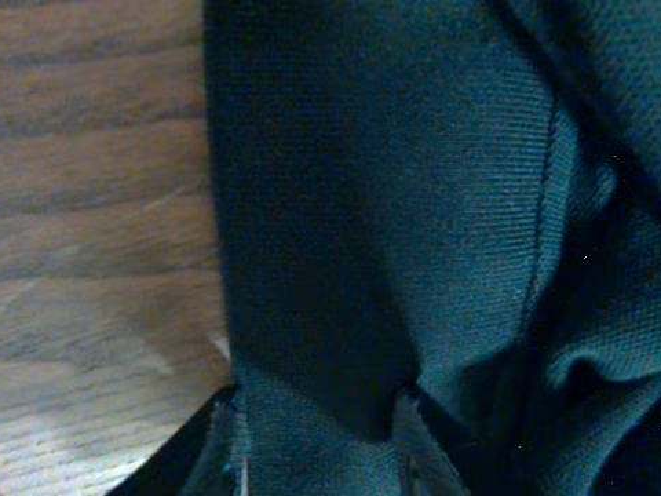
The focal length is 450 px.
- How far does the surface at (526, 387) lie from the point of view of this shot? I need it in mm. Return JSON.
- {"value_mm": 95}
- how far away is the surface at (338, 177) from the camera in this shot
I need it in mm. Return JSON.
- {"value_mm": 82}
- distance camera the surface at (464, 360)
I need it in mm. Return JSON.
- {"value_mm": 95}
- Kindly provide the distance between the surface at (316, 412) and the surface at (260, 50). I need it in mm. Return JSON.
- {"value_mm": 72}
